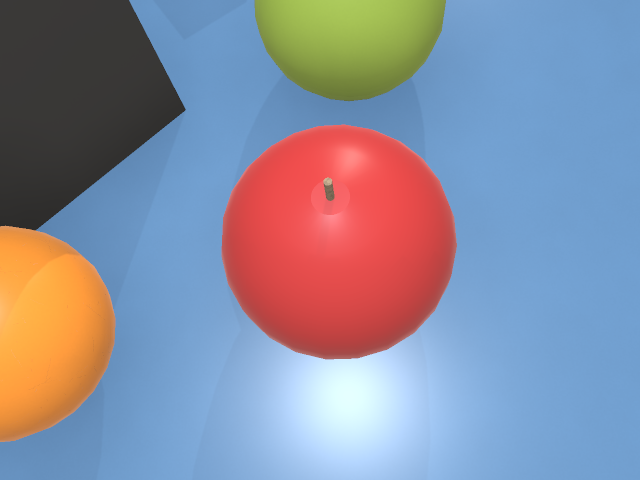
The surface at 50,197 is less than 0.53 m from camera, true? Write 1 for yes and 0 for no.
1
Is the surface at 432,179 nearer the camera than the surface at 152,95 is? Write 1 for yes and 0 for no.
1
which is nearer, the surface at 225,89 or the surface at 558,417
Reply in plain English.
Weighing the surface at 225,89 against the surface at 558,417 for camera distance, the nearer is the surface at 558,417.
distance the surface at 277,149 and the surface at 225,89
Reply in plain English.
The direct distance between the surface at 277,149 and the surface at 225,89 works out to 0.102 m.
